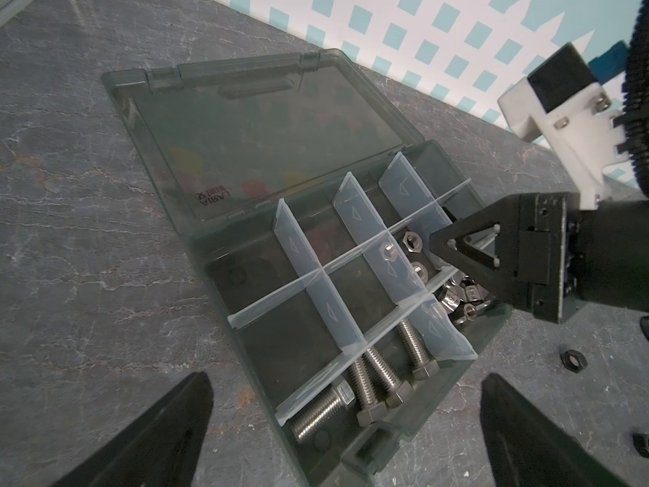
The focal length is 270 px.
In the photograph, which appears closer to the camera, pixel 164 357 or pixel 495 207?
pixel 495 207

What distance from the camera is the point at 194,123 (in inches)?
11.66

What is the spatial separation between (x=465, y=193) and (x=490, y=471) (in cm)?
26.1

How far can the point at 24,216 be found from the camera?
224 millimetres

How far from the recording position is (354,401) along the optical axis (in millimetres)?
213

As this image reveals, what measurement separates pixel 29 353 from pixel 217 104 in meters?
0.257

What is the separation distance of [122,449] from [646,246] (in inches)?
8.30

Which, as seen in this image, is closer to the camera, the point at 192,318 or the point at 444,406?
the point at 192,318

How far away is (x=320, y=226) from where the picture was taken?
0.290 meters

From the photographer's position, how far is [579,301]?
154mm

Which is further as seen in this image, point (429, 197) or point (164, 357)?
point (429, 197)

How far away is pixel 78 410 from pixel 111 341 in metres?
0.040

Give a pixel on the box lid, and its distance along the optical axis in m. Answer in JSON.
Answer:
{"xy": [251, 126], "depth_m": 0.316}

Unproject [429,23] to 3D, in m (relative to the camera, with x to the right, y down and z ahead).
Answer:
(0.164, -0.320, 0.402)

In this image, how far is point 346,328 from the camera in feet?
0.699

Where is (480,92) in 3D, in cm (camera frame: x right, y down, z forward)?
(29.0, -26.2, 47.7)

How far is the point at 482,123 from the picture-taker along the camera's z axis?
466 millimetres

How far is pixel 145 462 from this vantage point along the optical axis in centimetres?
7.0
